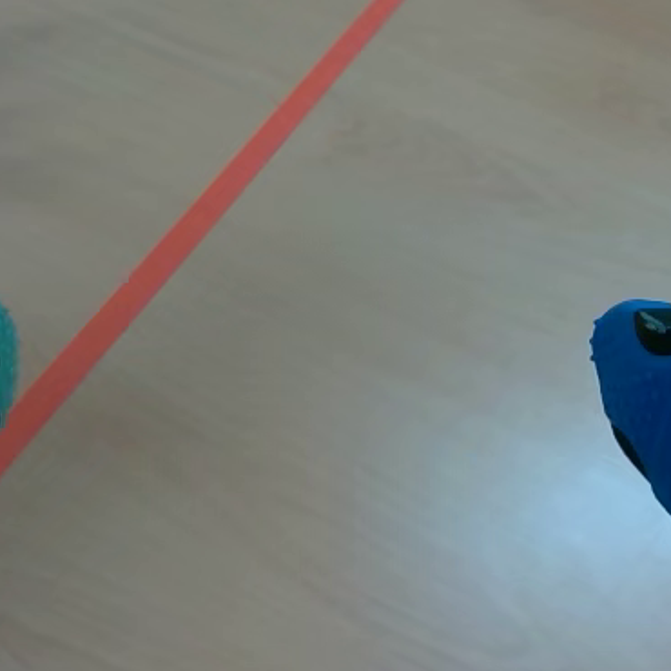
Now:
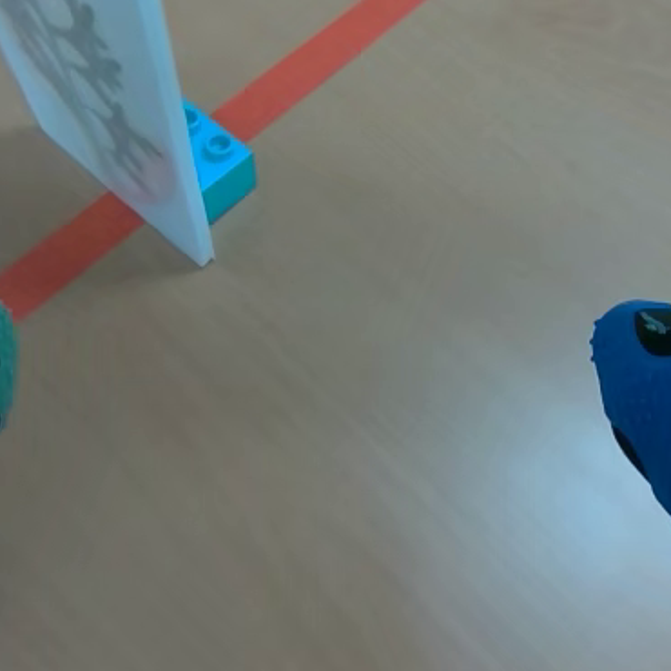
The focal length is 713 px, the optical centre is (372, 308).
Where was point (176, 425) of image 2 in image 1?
[169, 464]
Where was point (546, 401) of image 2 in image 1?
[405, 393]
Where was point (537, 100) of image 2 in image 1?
[362, 205]
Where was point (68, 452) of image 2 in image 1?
[100, 498]
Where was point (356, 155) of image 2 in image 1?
[249, 266]
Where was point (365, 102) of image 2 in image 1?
[248, 230]
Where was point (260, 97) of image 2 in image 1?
[175, 241]
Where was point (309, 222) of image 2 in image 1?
[228, 316]
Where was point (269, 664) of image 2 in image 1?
[264, 593]
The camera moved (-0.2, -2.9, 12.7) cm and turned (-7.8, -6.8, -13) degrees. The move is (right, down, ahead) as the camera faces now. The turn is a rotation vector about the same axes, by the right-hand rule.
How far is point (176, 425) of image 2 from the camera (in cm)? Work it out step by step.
Same point in image 1: (169, 464)
Lens distortion: small
With the camera's turn undone = (169, 464) rotated by (7.8, 6.8, 13) degrees = (242, 325)
Disparity in y = 325 − 425 = -100 px
Pixels from centre = 325 − 308 = 17 px
Depth = (focal length × move down − pixels from centre × move ahead) / disparity = (713 × (-2.9) − 17 × 12.7) / (-100) = (-2067.7 − 215.9) / (-100) = -2283.6 / (-100) = 22.8 cm
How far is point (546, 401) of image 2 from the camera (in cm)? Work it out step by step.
Same point in image 1: (405, 393)
Lens distortion: small
With the camera's turn undone = (405, 393) rotated by (7.8, 6.8, 13) degrees = (480, 312)
Disparity in y = 312 − 401 = -89 px
Pixels from centre = 312 − 308 = 4 px
Depth = (focal length × move down − pixels from centre × move ahead) / disparity = (713 × (-2.9) − 4 × 12.7) / (-89) = (-2067.7 − 50.8) / (-89) = -2118.5 / (-89) = 23.8 cm
